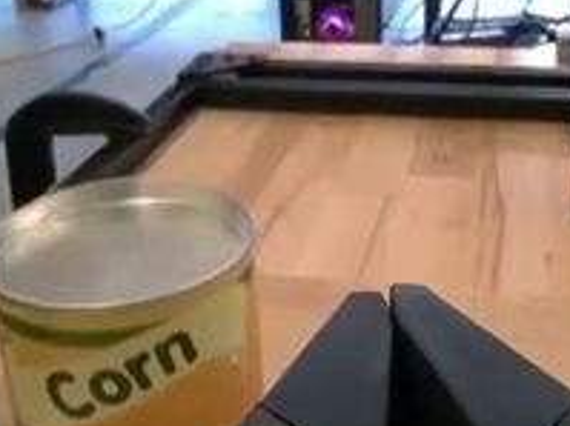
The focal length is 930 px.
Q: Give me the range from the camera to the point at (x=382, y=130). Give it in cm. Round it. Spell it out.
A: sixty-seven centimetres
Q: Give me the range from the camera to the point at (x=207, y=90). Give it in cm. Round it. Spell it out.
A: seventy-three centimetres
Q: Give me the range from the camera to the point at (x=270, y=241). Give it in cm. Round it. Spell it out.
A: fifty-three centimetres
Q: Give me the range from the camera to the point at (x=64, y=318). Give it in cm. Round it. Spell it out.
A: twenty-one centimetres
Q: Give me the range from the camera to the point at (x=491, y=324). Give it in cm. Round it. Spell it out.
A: thirty-eight centimetres
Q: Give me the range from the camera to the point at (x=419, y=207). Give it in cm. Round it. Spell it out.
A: fifty-six centimetres
